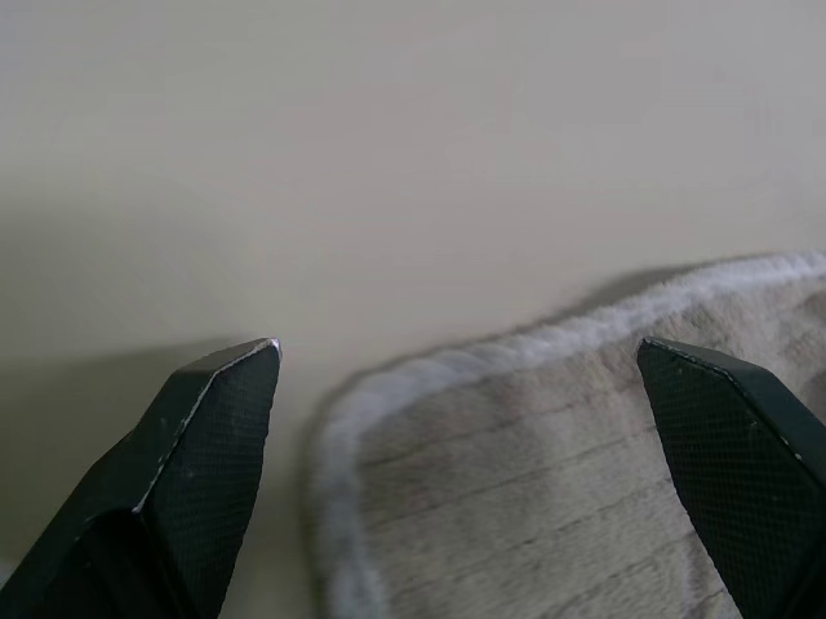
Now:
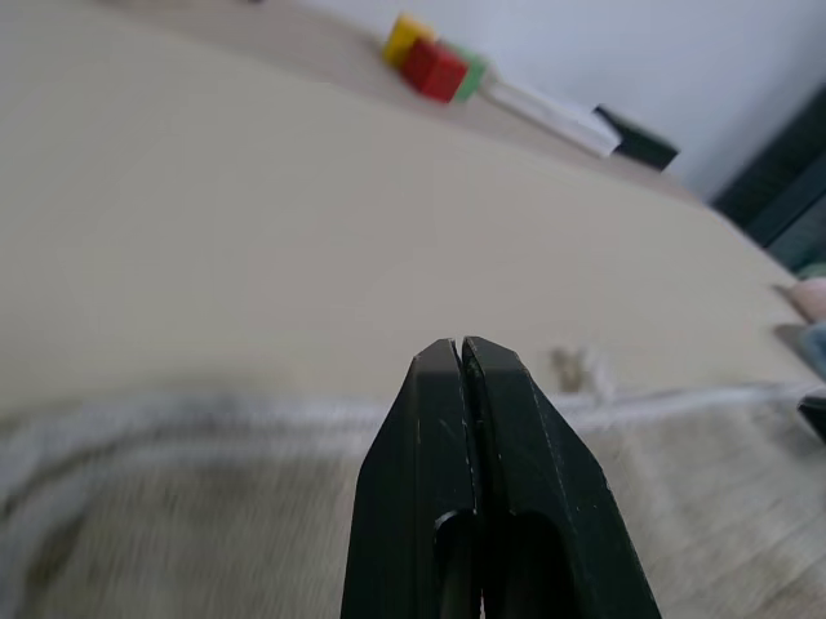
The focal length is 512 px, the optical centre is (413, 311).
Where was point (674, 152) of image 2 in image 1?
out of view
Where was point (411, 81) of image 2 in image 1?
out of view
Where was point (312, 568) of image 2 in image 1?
[561, 409]
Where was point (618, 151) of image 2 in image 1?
out of view
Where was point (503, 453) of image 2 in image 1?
on the gripper
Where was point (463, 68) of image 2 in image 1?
out of view
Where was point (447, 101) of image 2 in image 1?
out of view
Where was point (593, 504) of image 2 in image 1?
on the gripper
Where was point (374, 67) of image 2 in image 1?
out of view
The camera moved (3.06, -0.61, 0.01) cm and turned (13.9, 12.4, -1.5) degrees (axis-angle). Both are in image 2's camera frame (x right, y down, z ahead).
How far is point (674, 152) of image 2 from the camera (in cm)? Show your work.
Same point in image 1: out of view, so can't triangulate
Depth ≈ 76.1 cm
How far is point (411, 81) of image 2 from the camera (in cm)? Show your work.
Same point in image 1: out of view, so can't triangulate
Depth ≈ 46.6 cm
